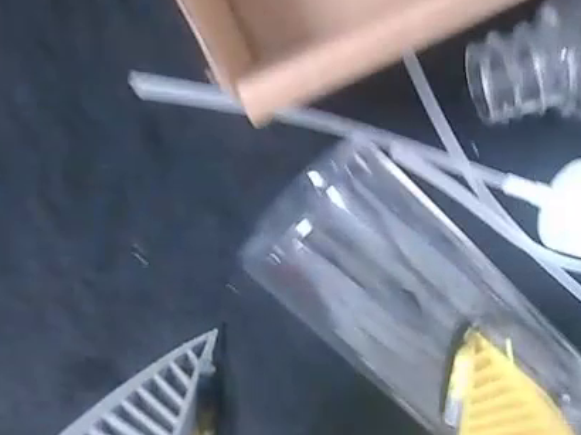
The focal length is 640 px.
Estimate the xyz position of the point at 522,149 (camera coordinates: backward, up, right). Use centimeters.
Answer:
(-17.2, 1.8, 6.1)

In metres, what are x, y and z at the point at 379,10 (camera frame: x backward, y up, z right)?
(-0.167, 0.052, 0.022)

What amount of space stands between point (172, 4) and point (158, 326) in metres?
0.088

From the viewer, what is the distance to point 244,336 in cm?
18.7

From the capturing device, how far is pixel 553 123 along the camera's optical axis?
6.72 inches

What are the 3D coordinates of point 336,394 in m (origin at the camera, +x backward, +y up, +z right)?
(-0.191, -0.053, 0.014)

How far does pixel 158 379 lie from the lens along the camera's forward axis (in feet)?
0.369

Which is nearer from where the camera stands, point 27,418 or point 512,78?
point 512,78

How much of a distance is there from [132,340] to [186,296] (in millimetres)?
22

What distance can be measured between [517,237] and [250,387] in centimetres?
8.9

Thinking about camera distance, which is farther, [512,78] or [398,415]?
[398,415]

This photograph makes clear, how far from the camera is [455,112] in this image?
17.0 centimetres

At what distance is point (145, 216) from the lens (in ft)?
0.589

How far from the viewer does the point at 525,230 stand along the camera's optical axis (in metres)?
0.176

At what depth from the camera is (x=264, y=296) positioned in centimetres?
18.4

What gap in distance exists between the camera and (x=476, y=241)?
0.179 metres

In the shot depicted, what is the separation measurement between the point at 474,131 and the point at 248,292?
0.248 ft

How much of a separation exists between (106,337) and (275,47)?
3.77 inches

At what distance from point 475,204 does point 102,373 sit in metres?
0.119

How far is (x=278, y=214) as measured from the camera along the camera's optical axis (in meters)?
0.172
